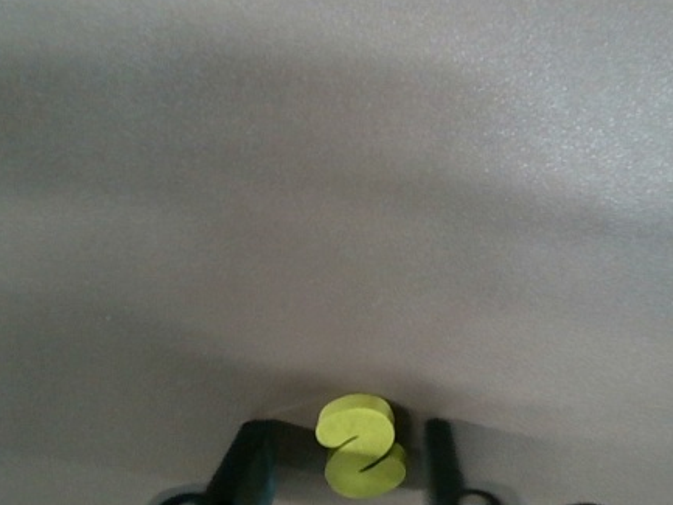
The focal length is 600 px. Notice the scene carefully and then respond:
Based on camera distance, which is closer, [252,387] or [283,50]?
[283,50]

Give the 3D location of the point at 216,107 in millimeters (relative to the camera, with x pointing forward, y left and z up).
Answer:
(141, 28, 34)

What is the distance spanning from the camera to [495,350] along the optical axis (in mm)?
151

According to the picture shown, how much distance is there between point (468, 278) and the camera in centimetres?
14.7

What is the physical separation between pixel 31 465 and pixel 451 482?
11.1 centimetres

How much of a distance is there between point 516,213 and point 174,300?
0.087 metres

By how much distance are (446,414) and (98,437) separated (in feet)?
0.297

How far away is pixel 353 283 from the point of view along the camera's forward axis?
0.490 ft

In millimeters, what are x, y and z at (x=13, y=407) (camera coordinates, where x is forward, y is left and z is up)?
(163, 83, -40)

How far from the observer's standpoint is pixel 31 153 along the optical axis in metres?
0.146

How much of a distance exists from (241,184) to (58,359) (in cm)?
6.6

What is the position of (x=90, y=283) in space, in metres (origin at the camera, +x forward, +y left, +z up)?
(0.153, 0.060, -0.007)

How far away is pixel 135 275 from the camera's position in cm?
15.2

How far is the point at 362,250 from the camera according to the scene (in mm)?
147

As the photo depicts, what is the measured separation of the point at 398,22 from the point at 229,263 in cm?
7.0

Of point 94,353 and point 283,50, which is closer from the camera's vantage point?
point 283,50

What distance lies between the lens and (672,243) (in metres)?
0.142

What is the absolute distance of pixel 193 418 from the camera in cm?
16.1

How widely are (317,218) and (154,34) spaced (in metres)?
0.056

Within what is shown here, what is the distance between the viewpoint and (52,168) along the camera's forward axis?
147 millimetres
